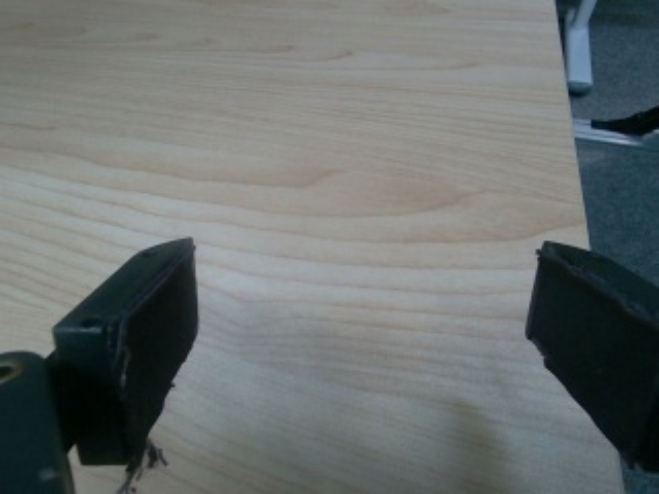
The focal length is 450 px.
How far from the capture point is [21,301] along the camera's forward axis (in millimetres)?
142

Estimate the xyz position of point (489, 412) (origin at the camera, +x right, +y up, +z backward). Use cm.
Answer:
(4.1, -4.3, -11.7)

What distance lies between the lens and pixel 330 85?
0.221 meters

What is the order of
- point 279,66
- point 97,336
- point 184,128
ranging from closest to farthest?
point 97,336, point 184,128, point 279,66

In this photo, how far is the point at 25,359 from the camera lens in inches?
2.45

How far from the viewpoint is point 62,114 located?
0.212 meters

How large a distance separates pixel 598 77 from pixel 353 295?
58.95 inches

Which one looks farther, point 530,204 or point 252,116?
point 252,116

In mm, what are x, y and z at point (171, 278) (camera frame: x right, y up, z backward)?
(-29, -6, -82)

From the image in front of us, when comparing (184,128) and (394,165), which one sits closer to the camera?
(394,165)

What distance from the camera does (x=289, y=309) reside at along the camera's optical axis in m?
0.138

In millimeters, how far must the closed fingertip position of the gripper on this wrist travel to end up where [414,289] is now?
37

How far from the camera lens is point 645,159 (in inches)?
42.59

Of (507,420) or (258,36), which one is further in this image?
(258,36)

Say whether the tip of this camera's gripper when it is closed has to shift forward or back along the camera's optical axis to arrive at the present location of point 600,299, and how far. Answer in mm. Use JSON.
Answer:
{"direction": "back", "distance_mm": 37}

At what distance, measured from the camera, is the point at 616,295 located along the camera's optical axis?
0.240 ft

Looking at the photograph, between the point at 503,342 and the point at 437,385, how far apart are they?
24 millimetres

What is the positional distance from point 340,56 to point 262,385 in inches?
7.26

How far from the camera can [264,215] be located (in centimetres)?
16.4

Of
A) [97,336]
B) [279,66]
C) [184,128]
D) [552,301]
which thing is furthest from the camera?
[279,66]

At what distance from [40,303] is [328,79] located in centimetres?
16.1

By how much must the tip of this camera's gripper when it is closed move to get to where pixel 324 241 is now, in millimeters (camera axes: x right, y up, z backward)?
(-8, 8, -43)

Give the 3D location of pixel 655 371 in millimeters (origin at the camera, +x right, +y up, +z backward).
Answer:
(47, -18, -65)

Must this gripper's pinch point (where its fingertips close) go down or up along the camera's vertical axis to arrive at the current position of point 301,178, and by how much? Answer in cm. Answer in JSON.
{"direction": "up", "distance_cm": 3.4}

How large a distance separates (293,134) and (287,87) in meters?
0.039

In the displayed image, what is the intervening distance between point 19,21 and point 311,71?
0.207 meters

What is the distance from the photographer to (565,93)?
0.692ft
